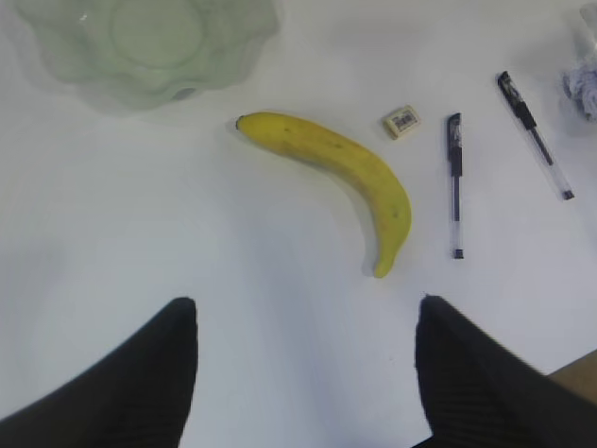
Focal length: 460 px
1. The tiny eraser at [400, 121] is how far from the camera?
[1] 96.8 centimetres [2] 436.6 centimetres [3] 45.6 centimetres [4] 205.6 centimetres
3
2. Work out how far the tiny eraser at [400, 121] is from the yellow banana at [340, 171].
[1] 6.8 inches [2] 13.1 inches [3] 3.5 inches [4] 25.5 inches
3
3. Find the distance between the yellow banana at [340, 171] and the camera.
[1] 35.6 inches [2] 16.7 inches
2
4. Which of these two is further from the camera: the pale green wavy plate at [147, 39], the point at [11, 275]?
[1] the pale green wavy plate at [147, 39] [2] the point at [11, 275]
1
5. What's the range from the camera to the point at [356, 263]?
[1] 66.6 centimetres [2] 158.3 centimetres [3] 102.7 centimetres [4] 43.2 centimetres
4
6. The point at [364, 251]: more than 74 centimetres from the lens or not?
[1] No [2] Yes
1
